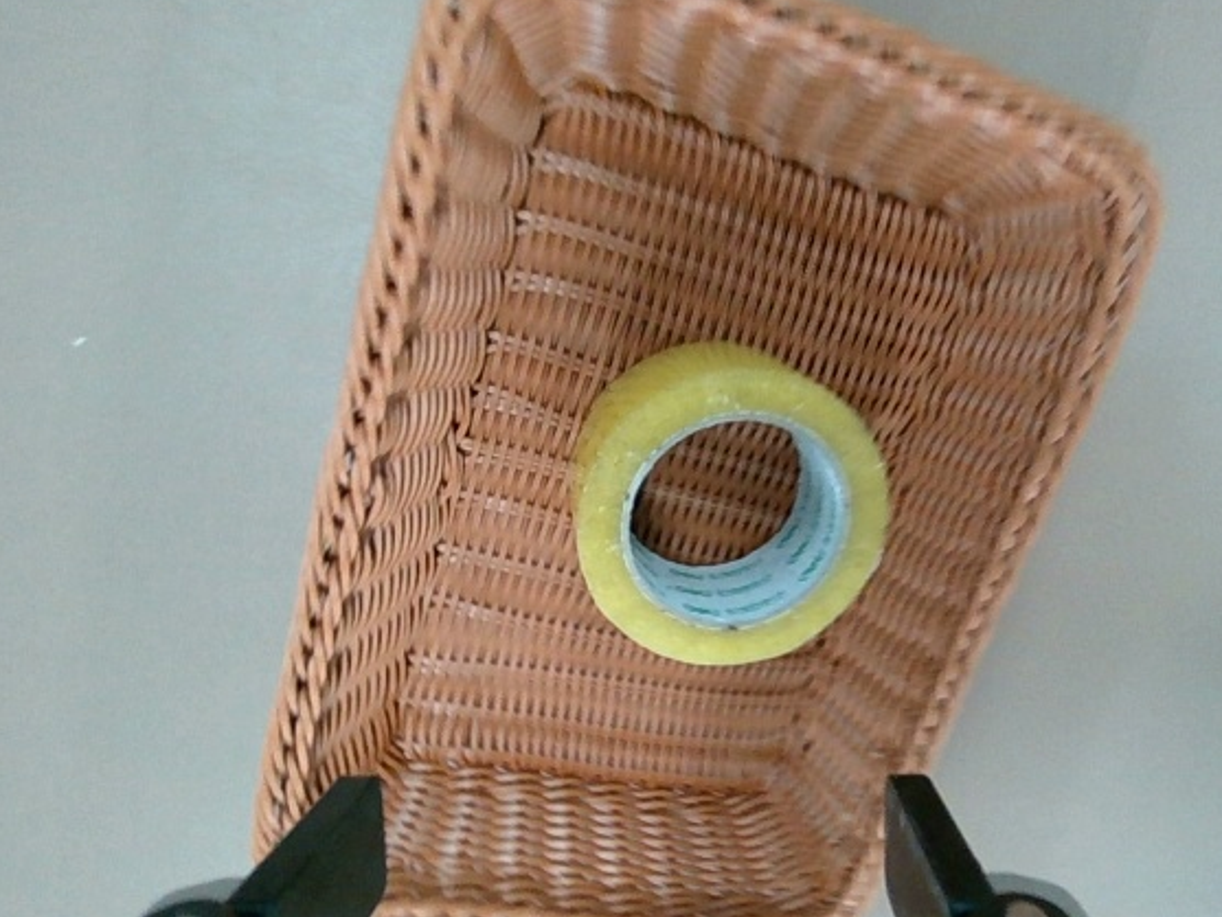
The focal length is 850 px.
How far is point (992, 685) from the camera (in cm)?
40.9
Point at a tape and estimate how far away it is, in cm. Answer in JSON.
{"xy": [744, 610], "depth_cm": 31.8}
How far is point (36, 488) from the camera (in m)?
0.31
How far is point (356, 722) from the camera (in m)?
0.32
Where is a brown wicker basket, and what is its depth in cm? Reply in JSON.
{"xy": [657, 150], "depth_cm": 30.3}
